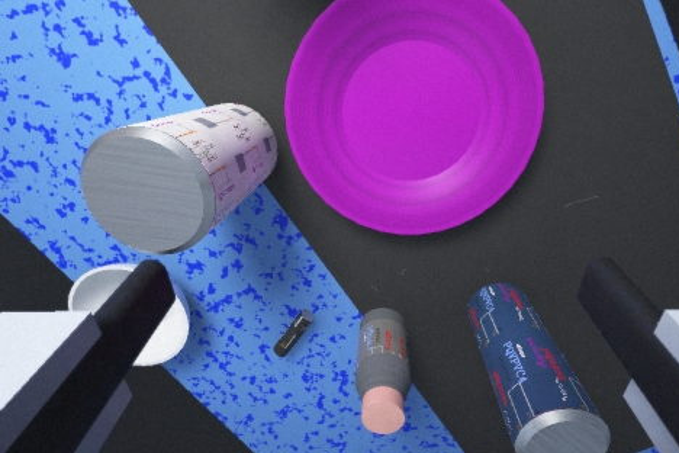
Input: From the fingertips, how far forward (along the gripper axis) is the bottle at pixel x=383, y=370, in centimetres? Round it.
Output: 10 centimetres
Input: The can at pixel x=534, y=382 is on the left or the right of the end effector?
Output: right
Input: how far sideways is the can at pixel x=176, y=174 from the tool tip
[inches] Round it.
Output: left: 4 inches
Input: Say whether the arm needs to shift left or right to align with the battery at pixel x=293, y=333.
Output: left
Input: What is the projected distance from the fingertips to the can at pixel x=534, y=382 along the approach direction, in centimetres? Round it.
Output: 7 centimetres
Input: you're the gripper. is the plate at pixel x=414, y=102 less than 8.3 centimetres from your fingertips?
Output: no
